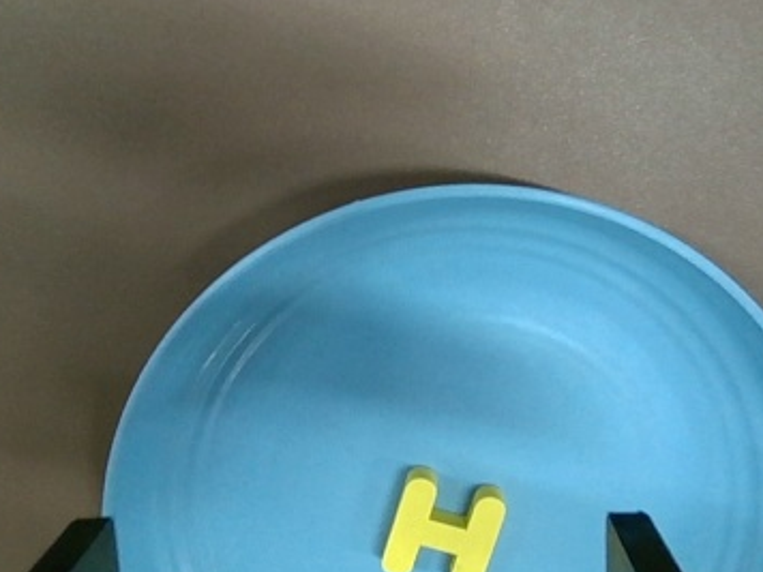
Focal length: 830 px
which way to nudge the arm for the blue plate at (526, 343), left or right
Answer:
right
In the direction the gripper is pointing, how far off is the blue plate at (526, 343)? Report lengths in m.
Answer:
0.069
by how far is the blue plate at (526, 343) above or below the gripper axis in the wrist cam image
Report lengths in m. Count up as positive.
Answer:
0.018
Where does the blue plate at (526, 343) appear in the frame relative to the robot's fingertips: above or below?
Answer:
above
